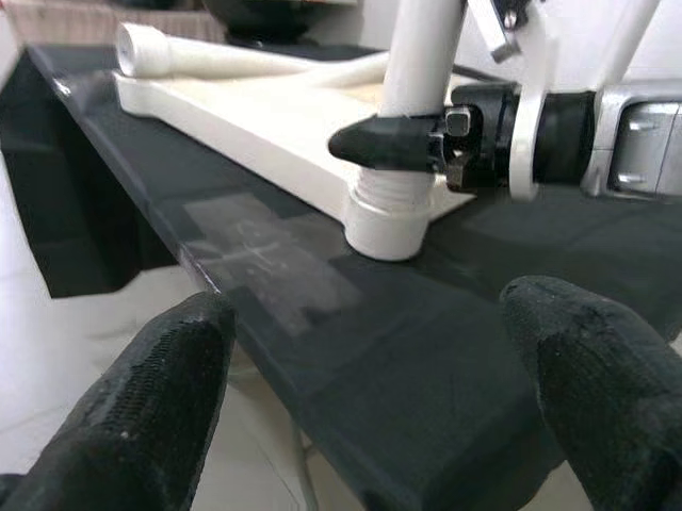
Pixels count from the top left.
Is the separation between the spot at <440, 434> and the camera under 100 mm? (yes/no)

No

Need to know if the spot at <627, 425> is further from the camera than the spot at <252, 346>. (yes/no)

No

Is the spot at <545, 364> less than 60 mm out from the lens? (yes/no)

No

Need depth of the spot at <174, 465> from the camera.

About 65 mm

